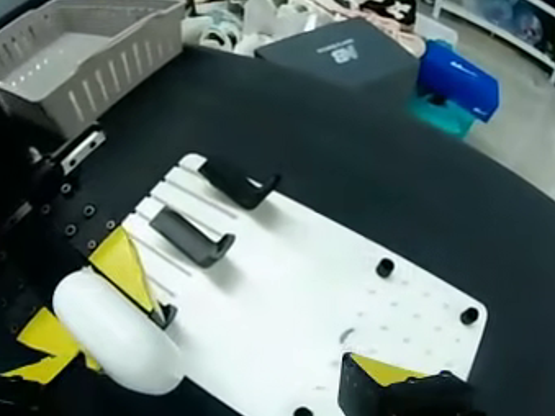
What distance is the case near column 118, row 333 from the camera at (cm)? Roughly is fine. Digits only. 9
What distance is the surface at column 15, row 71 from the camera at (cm)? Roughly is fine. Digits only. 46
What distance is the surface at column 231, row 61 from the camera at (cm)? Roughly is fine. Digits only. 43
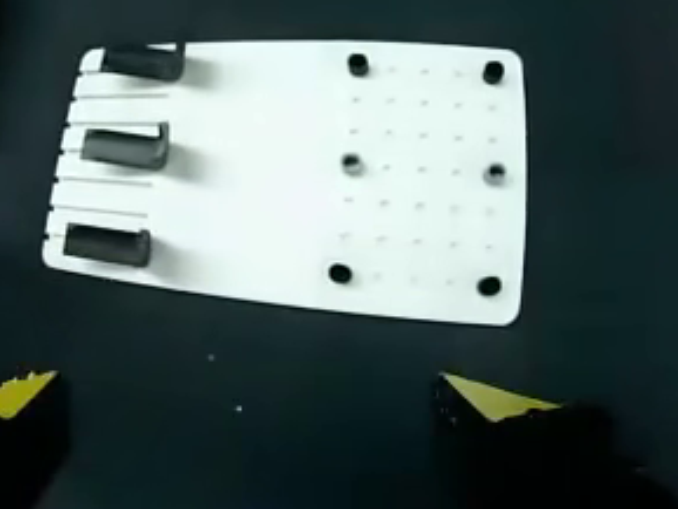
What distance is the white board near column 430, row 200 from the camera at (cm)? Roughly is fine. Digits only. 27
What distance is the surface at column 564, row 191 from the camera at (cm)? Roughly is fine. Digits only. 27
What distance is the surface at column 73, row 270 from the camera at (cm)? Roughly is fine. Digits only. 29
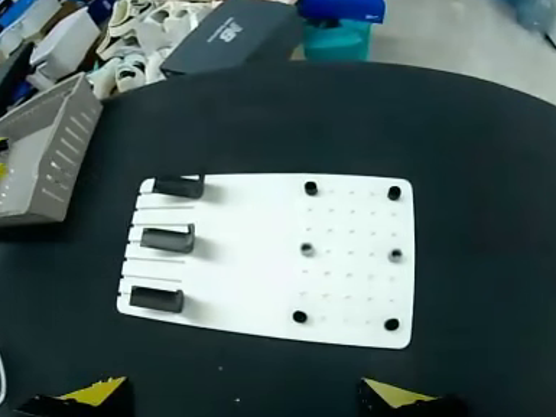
What distance is the board near column 269, row 257 from the camera at (cm)? Roughly is fine. Digits only. 28
What distance is the surface at column 316, row 145 from the camera at (cm)? Roughly is fine. Digits only. 33
What distance is the surface at column 227, row 254 from the camera at (cm)? Roughly is fine. Digits only. 29
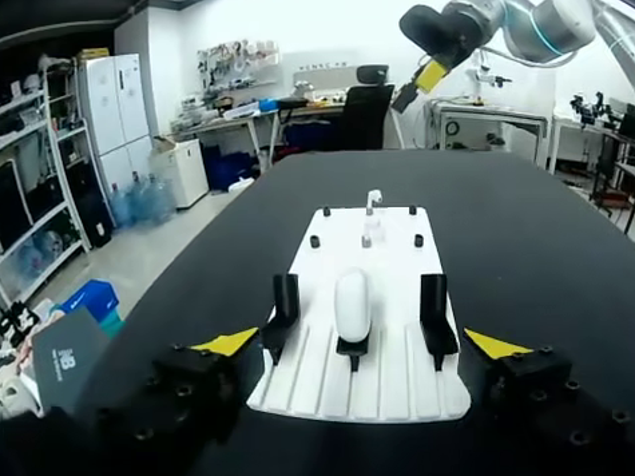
What distance is the case near column 353, row 301 from the camera at (cm)? Roughly is fine. Digits only. 18
What distance is the surface at column 377, row 58 from the camera at (cm)? Roughly is fine. Digits only. 251
What distance is the surface at column 230, row 205 from the camera at (cm)? Roughly is fine. Digits only. 51
